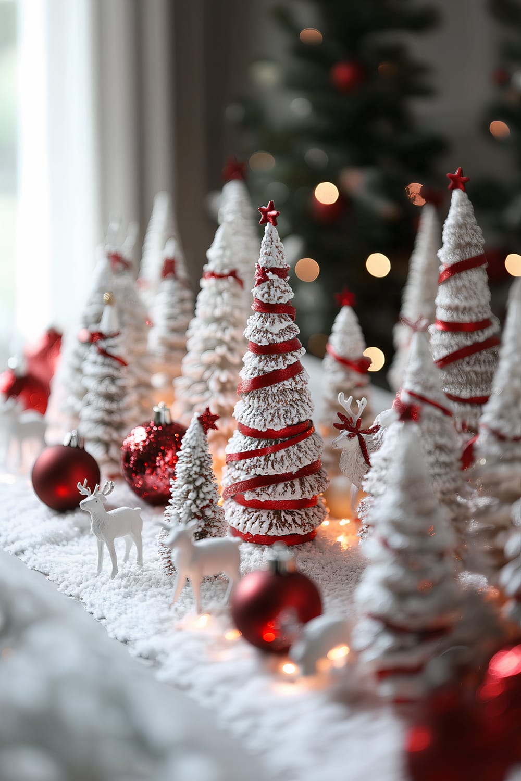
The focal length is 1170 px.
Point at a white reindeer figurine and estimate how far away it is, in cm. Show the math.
Location: (112, 524)
Edges: (85, 479), (140, 564)
Size in the image = √((140 - 85)² + (564 - 479)²) = 101 px
Physical size ≈ 7.2 cm
Distance from the camera = focal length × physical size / size in the image = 1170 × 7.2 / 101 = 83.4 cm
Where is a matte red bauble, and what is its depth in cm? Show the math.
Location: (275, 603)
Edges: (259, 647), (290, 554)
Size in the image = √((290 - 259)² + (647 - 554)²) = 98 px
Physical size ≈ 6.2 cm
Distance from the camera = focal length × physical size / size in the image = 1170 × 6.2 / 98 = 74.0 cm
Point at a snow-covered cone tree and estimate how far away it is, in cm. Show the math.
Location: (274, 418)
Edges: (272, 203), (274, 540)
Size in the image = √((274 - 272)² + (540 - 203)²) = 337 px
Physical size ≈ 24.8 cm
Distance from the camera = focal length × physical size / size in the image = 1170 × 24.8 / 337 = 86.1 cm
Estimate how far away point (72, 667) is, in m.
0.691
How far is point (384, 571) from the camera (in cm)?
68.7
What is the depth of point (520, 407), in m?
0.740
